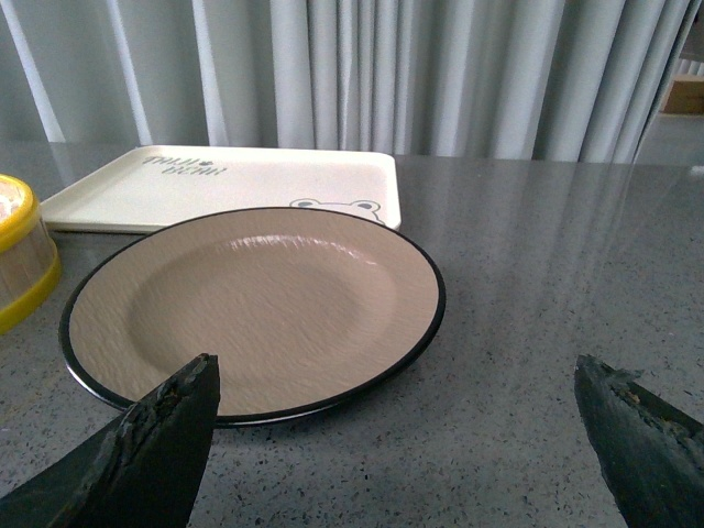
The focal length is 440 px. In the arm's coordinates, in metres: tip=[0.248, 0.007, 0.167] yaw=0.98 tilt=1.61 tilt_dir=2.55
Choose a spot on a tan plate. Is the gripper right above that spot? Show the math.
Tan plate: at (314, 305)
Where the gripper would land: below the picture
Error right in the picture ≈ -0.037 m
Error up in the picture ≈ 0.177 m
Picture right, in the arm's axes = (cos(yaw), sin(yaw)) = (cos(0.98), sin(0.98)) = (0.557, 0.830)
Picture up, in the arm's axes = (-sin(yaw), cos(yaw)) = (-0.830, 0.557)
Move = error right × picture right + error up × picture up = -0.037 × (0.557, 0.830) + 0.177 × (-0.830, 0.557) = (-0.168, 0.068) m
New position = tip + move = (0.248, 0.007) + (-0.168, 0.068) = (0.080, 0.075) m
Distance to move = √((-0.168)² + 0.068²) = 0.181 m
Lined up (within 0.02 m)? 0.181 ≥ 0.02, so no
